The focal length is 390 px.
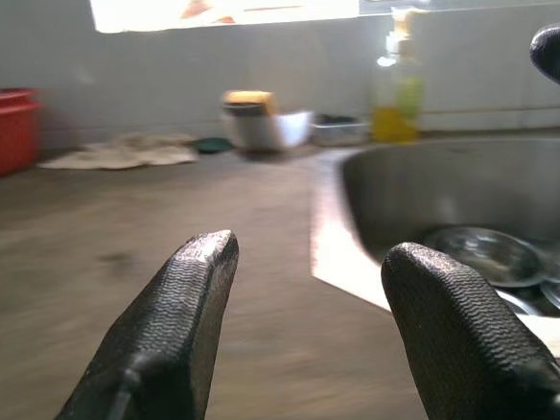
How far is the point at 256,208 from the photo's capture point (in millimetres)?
377

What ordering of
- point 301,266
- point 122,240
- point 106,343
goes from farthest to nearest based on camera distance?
1. point 122,240
2. point 301,266
3. point 106,343

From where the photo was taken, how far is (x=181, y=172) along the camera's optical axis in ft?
1.72

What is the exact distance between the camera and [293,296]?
0.758 ft

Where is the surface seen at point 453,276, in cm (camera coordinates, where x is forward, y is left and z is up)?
(7.6, -3.4, -1.3)

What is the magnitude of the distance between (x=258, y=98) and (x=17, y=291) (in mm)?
381

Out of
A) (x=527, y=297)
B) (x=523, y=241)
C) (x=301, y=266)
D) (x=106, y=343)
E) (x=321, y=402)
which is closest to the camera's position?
(x=106, y=343)

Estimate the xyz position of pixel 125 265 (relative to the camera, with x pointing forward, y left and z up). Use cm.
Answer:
(28.6, 11.3, -4.0)

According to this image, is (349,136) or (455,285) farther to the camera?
(349,136)

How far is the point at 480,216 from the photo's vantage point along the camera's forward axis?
64.1cm

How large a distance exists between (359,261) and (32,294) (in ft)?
0.71

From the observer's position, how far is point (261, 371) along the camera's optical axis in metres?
0.18

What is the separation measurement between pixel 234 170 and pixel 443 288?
458mm

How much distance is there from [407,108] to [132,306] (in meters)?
0.59

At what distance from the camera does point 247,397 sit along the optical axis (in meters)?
0.17

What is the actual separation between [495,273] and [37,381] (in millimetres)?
599

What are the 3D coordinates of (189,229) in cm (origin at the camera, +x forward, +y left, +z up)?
(33.9, 7.8, -1.7)

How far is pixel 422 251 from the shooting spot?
9.2 cm

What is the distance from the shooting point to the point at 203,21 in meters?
0.83

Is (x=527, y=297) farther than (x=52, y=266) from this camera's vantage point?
Yes

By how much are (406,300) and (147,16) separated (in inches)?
34.10

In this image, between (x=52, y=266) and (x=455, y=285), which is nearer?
(x=455, y=285)

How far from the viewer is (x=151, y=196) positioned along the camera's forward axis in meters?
0.43
